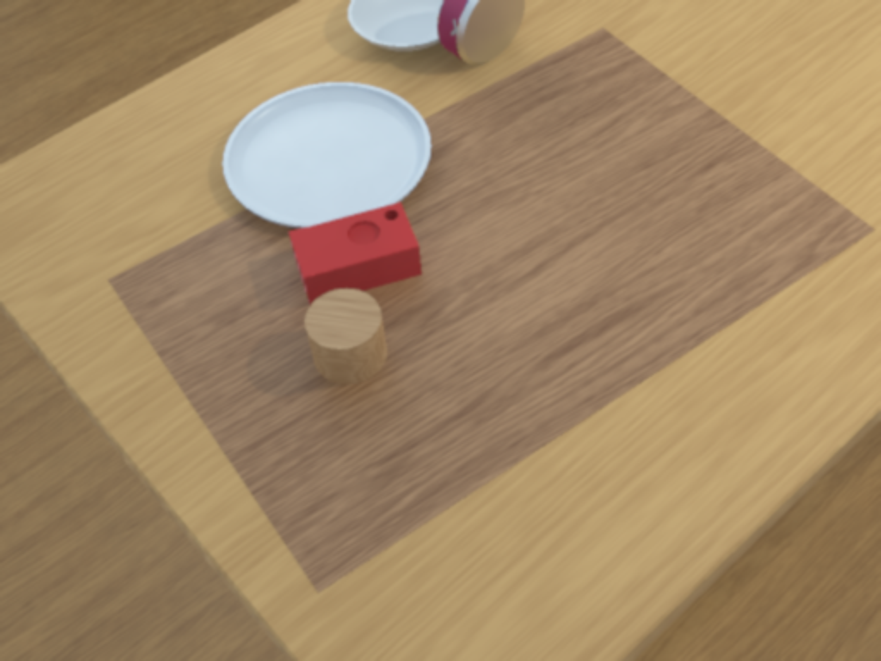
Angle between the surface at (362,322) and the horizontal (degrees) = 0
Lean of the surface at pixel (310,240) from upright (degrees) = 90
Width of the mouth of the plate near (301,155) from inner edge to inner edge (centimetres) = 17
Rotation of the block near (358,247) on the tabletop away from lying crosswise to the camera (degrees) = 18
